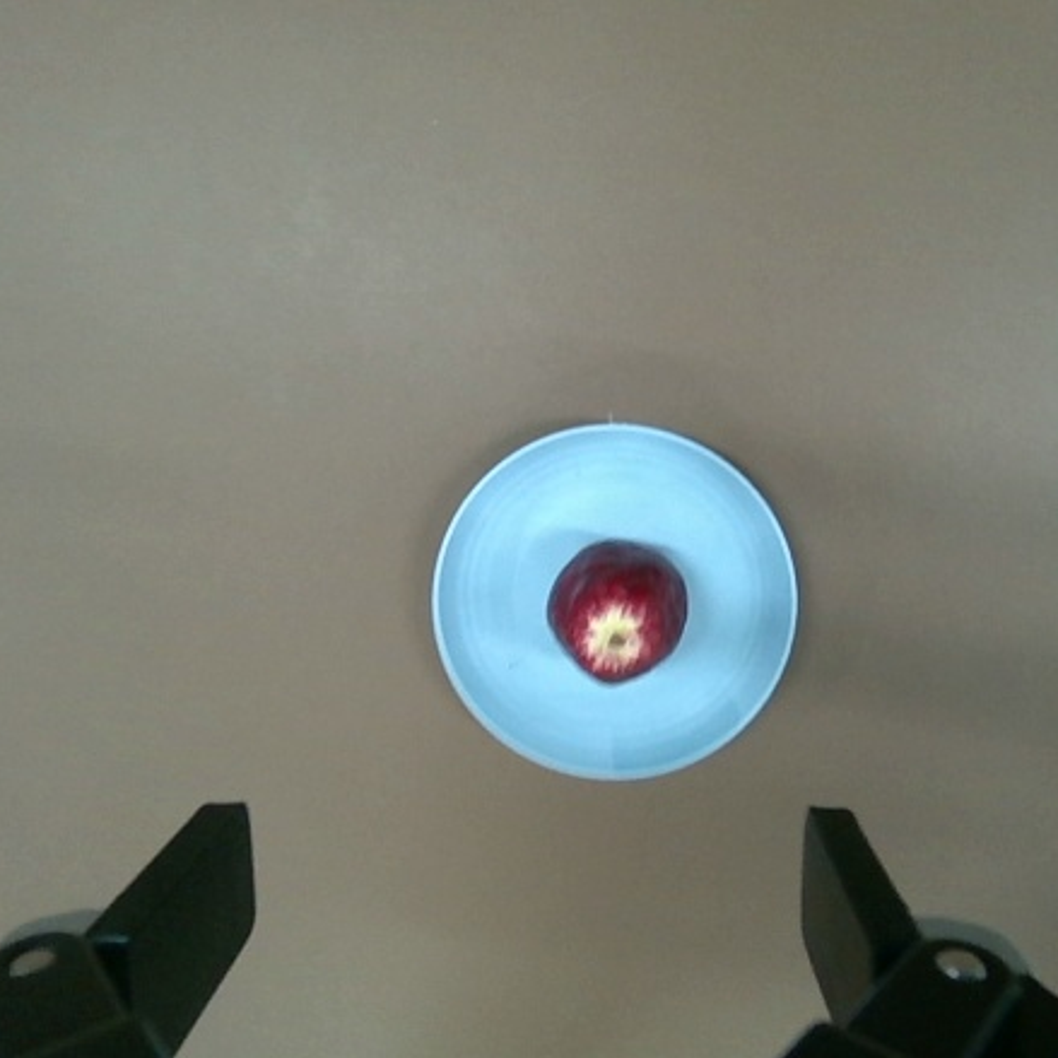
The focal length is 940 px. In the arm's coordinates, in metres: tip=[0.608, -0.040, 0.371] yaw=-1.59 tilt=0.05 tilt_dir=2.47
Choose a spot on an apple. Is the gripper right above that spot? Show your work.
Apple: pixel (618, 610)
Going straight down, the gripper lands at: (585, 547)
Offset right in the picture ≈ 0.016 m
Offset up in the picture ≈ -0.024 m
Picture right, in the arm's axes = (cos(yaw), sin(yaw)) = (cos(-1.59), sin(-1.59)) = (-0.019, -1.000)
Picture up, in the arm's axes = (-sin(yaw), cos(yaw)) = (1.000, -0.019)
Move = offset right × picture right + offset up × picture up = 0.016 × (-0.019, -1.000) + (-0.024) × (1.000, -0.019) = (-0.024, -0.016) m
Goal = tip + move = (0.608, -0.040) + (-0.024, -0.016) = (0.584, -0.056) m
Length of the move = √((-0.024)² + (-0.016)²) = 0.029 m
Lined up (within 0.02 m)? 0.029 ≥ 0.02, so no
